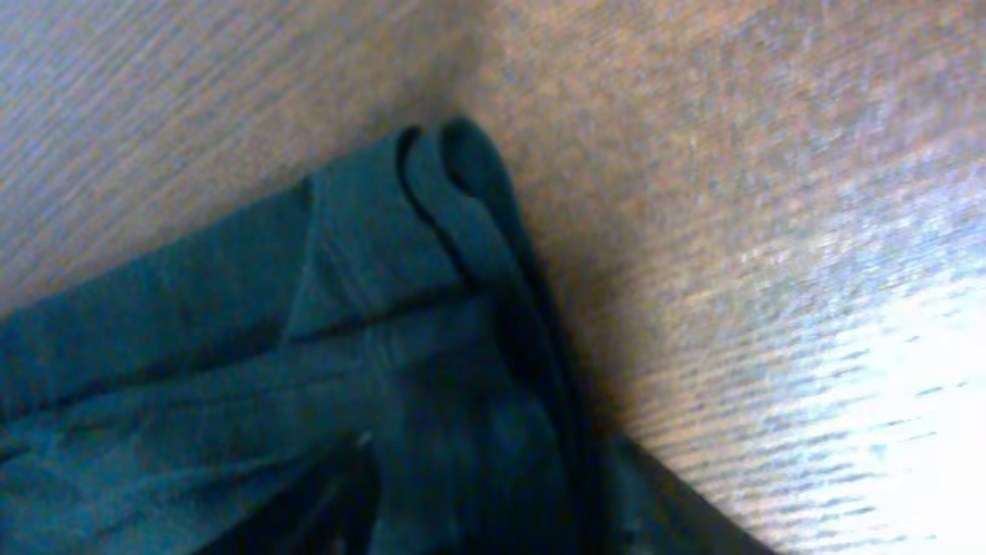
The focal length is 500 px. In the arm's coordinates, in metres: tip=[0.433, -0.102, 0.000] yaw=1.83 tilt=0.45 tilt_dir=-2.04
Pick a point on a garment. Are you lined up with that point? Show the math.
Garment: pixel (293, 392)
Spot straight below the gripper: (487, 458)
Gap right in the picture ~ -0.046 m
Gap up in the picture ~ 0.006 m
Picture right, in the arm's axes = (cos(yaw), sin(yaw)) = (cos(1.83), sin(1.83)) = (-0.256, 0.967)
Picture up, in the arm's axes = (-sin(yaw), cos(yaw)) = (-0.967, -0.256)
Move = gap right * picture right + gap up * picture up = -0.046 * (-0.256, 0.967) + 0.006 * (-0.967, -0.256) = (0.006, -0.046) m
New position = tip + move = (0.433, -0.102) + (0.006, -0.046) = (0.439, -0.148) m
Length of the move = sqrt(0.006**2 + (-0.046)**2) = 0.046 m
Lined up (within 0.02 m)? 0.046 >= 0.02, so no
